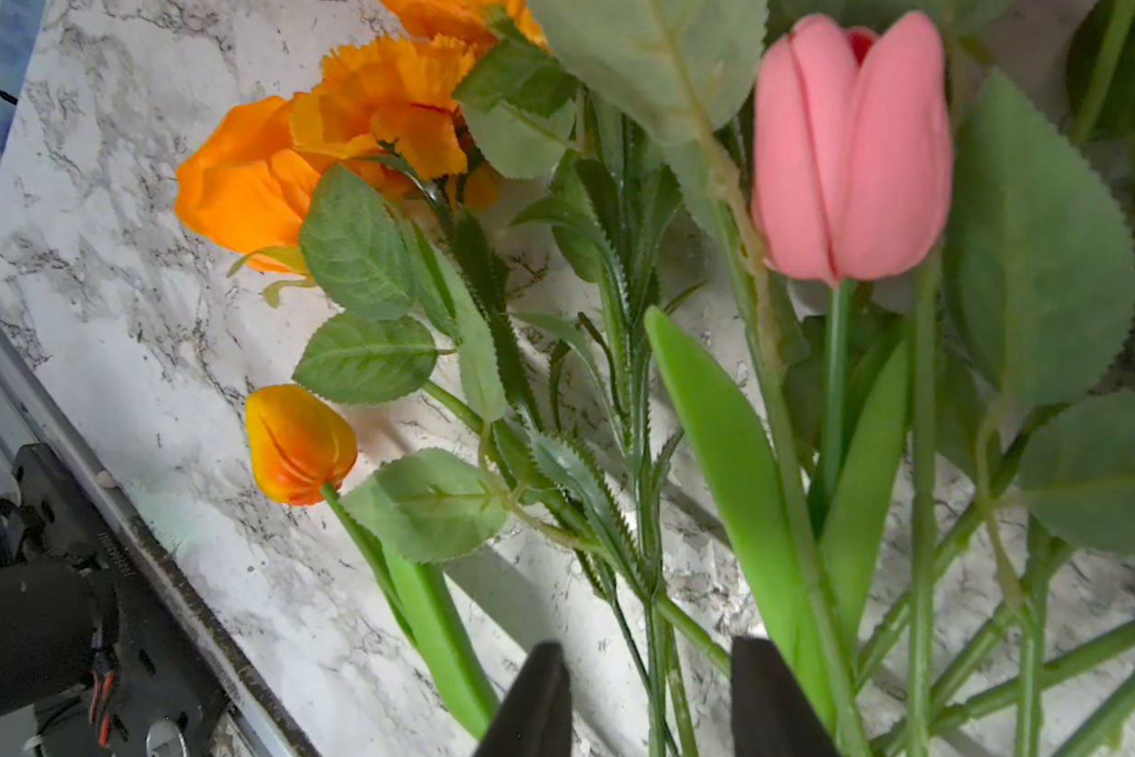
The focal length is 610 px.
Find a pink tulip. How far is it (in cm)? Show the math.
Location: (852, 141)
Edges: (755, 148), (951, 148)
Size in the image = 951 − 755 = 196 px
Physical size ≈ 2.6 cm
Distance from the camera = focal length × physical size / size in the image = 610 × 2.6 / 196 = 8.1 cm
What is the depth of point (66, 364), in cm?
35.8
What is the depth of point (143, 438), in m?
0.326
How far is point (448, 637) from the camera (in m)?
0.193
